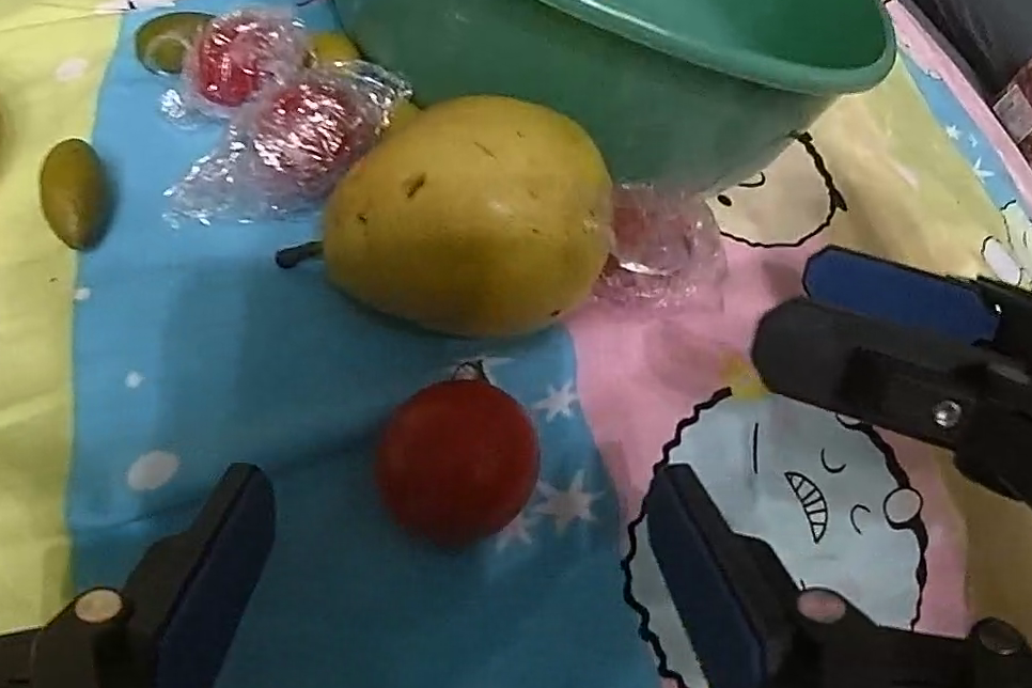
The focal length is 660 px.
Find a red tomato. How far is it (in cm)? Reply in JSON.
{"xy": [456, 477], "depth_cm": 11.8}
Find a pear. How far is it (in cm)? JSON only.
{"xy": [470, 218], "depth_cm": 12.6}
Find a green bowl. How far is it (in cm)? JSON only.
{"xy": [524, 36], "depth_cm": 14.3}
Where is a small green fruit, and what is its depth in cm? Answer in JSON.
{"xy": [77, 193], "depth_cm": 13.9}
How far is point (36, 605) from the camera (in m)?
0.097
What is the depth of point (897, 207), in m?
0.253
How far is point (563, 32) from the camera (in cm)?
13.8
